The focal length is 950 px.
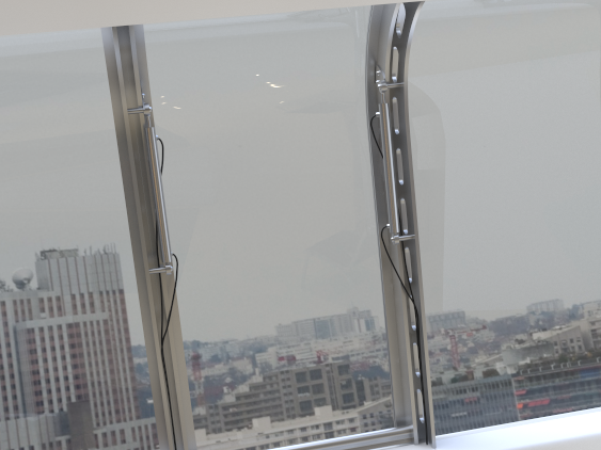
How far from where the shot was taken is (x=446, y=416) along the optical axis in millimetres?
5953

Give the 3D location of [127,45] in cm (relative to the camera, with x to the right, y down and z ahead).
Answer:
(-91, -95, 509)

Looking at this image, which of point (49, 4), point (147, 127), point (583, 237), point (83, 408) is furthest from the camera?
point (583, 237)

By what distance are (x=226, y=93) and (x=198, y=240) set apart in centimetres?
86

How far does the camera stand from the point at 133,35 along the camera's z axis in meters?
4.83

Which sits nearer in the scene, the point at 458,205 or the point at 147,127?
the point at 147,127

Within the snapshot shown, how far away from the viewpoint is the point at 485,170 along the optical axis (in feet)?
19.1

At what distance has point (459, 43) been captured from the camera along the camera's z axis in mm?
5573

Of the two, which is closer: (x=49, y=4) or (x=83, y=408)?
(x=49, y=4)

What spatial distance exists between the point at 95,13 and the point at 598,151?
3.34 meters

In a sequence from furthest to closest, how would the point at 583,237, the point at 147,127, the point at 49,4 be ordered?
1. the point at 583,237
2. the point at 147,127
3. the point at 49,4

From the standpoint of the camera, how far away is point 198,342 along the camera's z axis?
221 inches

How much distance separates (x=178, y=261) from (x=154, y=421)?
38.3 inches

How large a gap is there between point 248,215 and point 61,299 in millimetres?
1170

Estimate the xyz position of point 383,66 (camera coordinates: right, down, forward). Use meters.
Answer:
(0.47, -0.89, 5.36)

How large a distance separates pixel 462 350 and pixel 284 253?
1311 millimetres

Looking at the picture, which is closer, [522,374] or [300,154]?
[300,154]

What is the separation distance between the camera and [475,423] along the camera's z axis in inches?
236

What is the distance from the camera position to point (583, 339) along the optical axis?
6.07m

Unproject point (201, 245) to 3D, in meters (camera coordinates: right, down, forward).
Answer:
(-0.58, 0.12, 5.56)

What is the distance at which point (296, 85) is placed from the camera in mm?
5504

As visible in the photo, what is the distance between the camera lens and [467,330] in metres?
5.91

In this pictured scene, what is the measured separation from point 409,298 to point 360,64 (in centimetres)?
142
